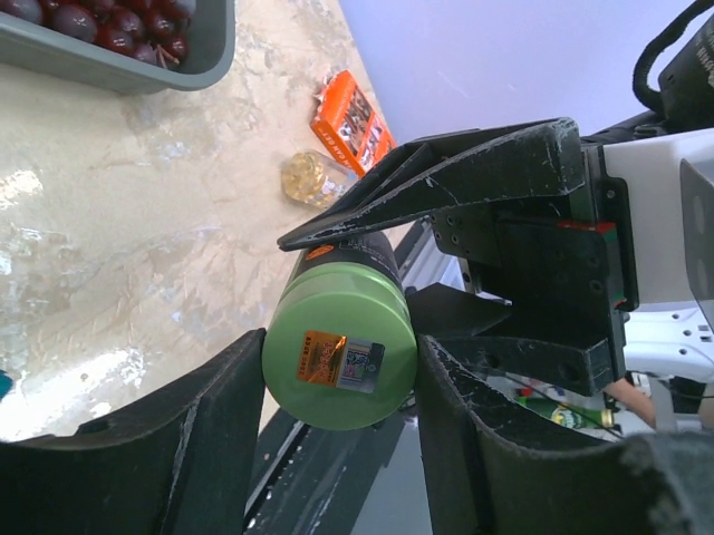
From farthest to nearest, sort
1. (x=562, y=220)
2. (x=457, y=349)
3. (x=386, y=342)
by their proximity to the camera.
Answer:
(x=457, y=349) → (x=562, y=220) → (x=386, y=342)

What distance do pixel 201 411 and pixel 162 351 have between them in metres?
0.243

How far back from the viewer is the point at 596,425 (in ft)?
2.349

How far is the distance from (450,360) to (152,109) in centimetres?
31.3

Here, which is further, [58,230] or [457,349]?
[58,230]

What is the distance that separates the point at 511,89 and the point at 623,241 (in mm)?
528

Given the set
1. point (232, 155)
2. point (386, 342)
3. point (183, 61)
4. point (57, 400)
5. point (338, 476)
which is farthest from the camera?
point (338, 476)

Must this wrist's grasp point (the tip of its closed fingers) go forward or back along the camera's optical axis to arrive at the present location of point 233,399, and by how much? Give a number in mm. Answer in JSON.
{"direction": "back", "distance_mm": 43}

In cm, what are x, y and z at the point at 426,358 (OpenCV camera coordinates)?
(1.7, 2.4, 12.0)

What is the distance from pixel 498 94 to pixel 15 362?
61.3 cm

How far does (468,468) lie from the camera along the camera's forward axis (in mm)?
77

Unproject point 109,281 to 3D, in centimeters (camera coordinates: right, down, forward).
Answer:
(-16.4, 0.7, 27.8)

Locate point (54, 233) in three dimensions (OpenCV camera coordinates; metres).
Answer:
(-0.184, -0.022, 0.256)

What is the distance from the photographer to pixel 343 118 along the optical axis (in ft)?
1.624

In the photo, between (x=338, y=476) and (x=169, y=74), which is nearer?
(x=169, y=74)

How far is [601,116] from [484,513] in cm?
63.7

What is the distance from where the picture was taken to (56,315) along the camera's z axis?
0.250 meters

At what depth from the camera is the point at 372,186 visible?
0.196 meters

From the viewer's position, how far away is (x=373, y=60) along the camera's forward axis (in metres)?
0.652

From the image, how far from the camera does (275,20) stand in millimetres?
461

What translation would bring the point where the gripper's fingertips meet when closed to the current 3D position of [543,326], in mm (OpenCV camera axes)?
(79, -3, 22)

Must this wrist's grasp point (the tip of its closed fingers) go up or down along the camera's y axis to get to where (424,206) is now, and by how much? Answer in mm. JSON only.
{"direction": "up", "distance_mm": 49}

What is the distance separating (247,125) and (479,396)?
0.376 metres

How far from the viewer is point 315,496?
0.391 metres

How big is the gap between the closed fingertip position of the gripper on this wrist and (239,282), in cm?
24.0

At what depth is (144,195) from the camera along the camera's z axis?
1.007ft

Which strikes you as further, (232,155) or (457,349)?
(232,155)
